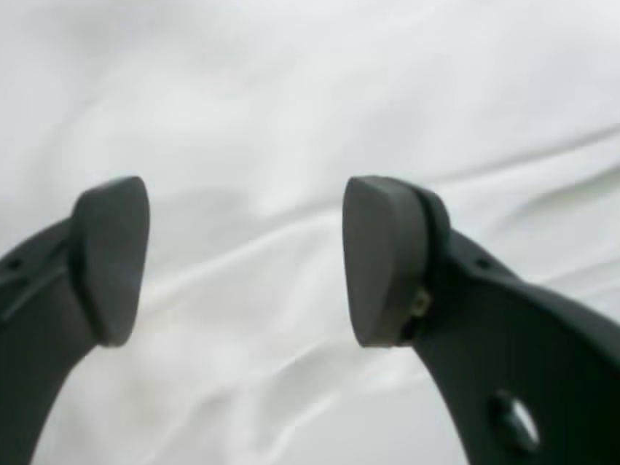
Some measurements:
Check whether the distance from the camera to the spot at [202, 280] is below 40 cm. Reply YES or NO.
YES.
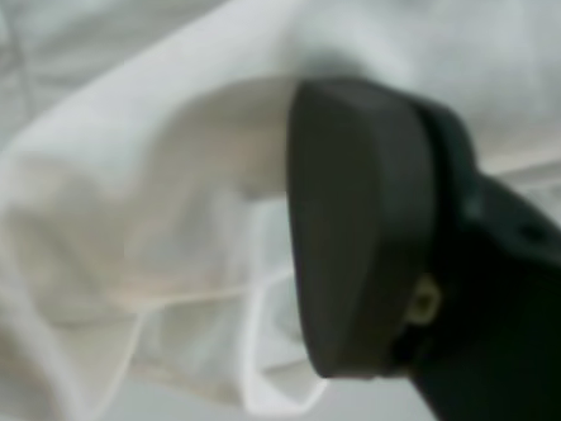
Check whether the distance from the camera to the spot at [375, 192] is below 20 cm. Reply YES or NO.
YES.
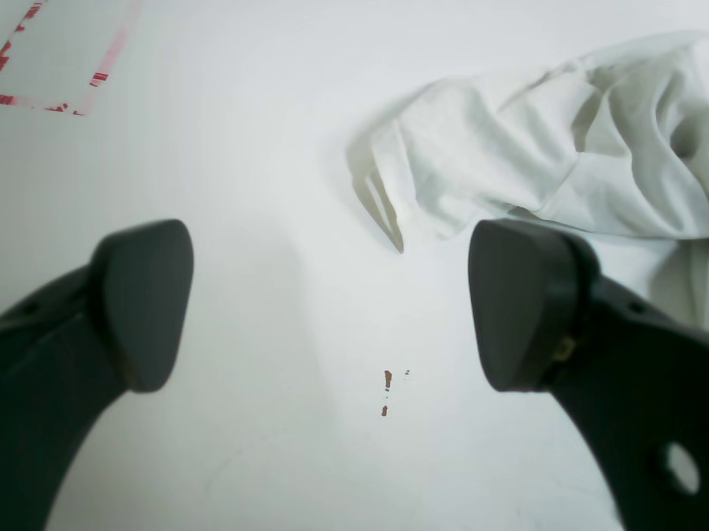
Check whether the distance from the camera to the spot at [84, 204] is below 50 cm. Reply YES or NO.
YES.
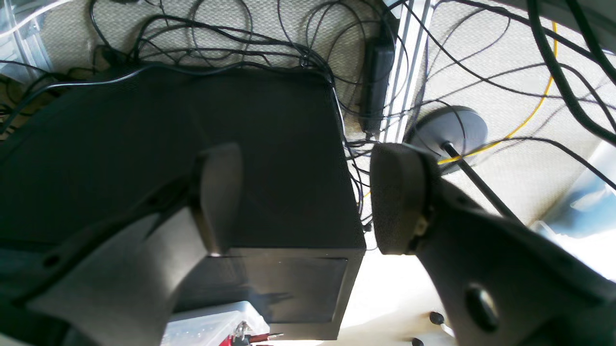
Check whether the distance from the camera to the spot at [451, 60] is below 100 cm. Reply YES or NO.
YES.
